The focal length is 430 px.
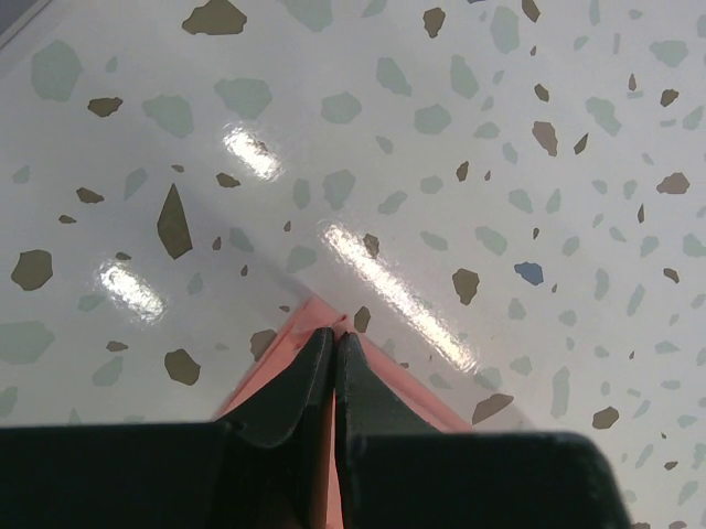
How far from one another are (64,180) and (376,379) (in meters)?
0.166

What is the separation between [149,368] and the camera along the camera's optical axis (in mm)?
200

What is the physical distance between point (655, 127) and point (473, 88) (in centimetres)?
11.3

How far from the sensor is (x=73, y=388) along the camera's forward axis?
0.636 feet

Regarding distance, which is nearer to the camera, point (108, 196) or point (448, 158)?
point (108, 196)

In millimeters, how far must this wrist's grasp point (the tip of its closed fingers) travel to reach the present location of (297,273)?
67

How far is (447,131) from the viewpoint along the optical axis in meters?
0.214

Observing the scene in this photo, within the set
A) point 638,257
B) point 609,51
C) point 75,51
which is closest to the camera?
point 75,51

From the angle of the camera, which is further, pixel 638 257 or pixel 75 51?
pixel 638 257

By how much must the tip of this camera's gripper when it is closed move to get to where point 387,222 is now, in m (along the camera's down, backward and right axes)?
(-0.047, -0.066, 0.022)

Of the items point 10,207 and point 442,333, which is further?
point 442,333

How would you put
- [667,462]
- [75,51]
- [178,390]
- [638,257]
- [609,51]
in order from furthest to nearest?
1. [667,462]
2. [638,257]
3. [609,51]
4. [178,390]
5. [75,51]

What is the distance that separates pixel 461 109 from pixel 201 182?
13.0cm

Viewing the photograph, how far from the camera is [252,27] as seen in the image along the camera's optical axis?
0.615 ft

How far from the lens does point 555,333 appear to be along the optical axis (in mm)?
244

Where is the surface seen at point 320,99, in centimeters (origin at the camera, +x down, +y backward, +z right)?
(-7.8, -19.8, -1.8)

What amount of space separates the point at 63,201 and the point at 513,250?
21.6 centimetres

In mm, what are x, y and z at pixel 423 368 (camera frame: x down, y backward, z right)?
(54, -230, 34)

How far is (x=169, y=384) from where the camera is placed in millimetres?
203

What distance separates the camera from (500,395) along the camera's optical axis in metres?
0.243

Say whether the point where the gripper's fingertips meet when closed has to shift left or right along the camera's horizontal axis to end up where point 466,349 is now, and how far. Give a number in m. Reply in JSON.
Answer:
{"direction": "right", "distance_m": 0.066}

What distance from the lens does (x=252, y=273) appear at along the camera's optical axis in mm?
203

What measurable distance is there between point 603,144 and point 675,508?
9.72 inches

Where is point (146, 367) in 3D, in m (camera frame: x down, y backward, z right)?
(0.047, -0.200, -0.100)

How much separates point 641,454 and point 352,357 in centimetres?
26.0

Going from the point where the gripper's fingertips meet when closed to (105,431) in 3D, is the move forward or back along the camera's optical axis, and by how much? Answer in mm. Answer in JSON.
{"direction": "back", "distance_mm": 115}

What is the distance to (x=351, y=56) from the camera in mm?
199
